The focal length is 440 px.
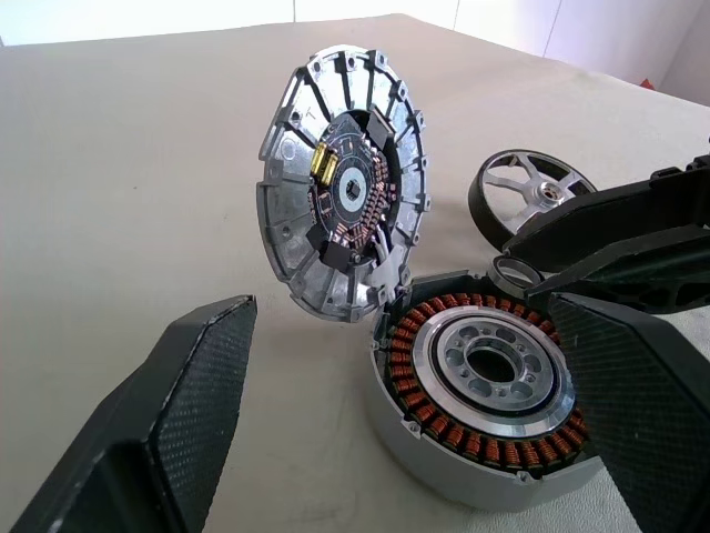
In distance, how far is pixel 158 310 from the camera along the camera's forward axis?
0.184 m

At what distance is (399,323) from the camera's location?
16.2 centimetres

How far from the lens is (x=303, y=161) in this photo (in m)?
0.114

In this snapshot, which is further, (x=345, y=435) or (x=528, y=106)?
(x=528, y=106)

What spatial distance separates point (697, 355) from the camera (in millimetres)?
66

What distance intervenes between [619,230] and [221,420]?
158mm

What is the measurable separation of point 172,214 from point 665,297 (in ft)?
0.750

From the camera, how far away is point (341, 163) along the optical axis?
0.435ft

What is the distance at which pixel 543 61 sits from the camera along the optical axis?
60.8 centimetres

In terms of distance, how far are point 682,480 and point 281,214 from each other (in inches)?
3.65

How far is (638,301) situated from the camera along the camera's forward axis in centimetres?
14.1

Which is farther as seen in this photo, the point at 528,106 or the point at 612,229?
the point at 528,106

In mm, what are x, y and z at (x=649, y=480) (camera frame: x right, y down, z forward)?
(47, 34, 69)

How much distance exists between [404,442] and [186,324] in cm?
8.1

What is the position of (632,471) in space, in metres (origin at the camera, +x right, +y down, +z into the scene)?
(0.047, 0.034, 0.073)

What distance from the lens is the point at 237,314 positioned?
9.2 cm

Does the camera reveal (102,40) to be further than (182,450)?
Yes

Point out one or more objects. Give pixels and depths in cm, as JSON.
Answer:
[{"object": "spoked rotor", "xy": [530, 190], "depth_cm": 23.1}]
